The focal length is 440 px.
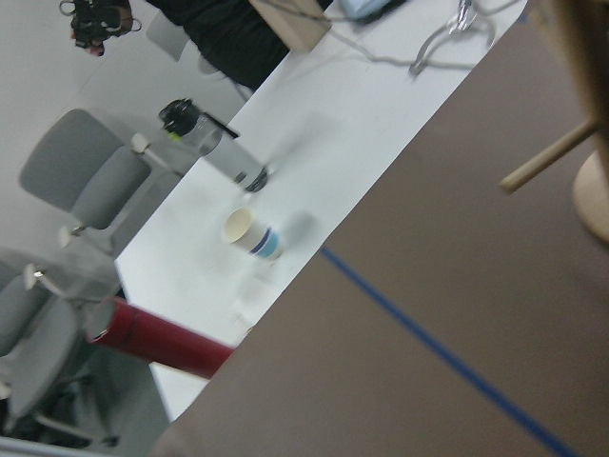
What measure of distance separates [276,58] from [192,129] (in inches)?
27.10

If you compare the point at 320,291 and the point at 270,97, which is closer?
the point at 320,291

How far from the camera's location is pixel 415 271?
45.8 cm

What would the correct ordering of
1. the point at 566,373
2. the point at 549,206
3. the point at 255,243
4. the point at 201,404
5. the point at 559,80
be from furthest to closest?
the point at 255,243
the point at 201,404
the point at 559,80
the point at 549,206
the point at 566,373

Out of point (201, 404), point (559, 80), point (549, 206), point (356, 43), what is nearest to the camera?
point (549, 206)

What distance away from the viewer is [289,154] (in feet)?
3.016

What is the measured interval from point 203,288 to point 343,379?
1.628ft

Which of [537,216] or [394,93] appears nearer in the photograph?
[537,216]

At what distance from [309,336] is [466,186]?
0.238 metres

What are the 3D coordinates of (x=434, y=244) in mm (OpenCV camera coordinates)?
(135, 14, 461)

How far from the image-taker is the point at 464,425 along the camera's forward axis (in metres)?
0.357

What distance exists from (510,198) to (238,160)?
0.572m

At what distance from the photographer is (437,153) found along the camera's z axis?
0.522m

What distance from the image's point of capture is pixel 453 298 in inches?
16.45

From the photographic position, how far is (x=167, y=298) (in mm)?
942

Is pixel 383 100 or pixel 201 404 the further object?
pixel 383 100

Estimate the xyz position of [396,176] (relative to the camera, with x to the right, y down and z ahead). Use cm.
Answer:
(11.3, -6.7, 54.5)

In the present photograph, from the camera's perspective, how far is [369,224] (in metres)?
0.533

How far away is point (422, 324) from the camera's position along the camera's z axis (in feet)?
1.388

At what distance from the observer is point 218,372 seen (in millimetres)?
564

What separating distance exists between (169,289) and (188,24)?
86.9 cm

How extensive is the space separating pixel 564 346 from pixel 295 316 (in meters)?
0.285

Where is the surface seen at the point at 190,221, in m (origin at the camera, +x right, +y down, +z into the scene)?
(-0.270, -0.023, 1.047)
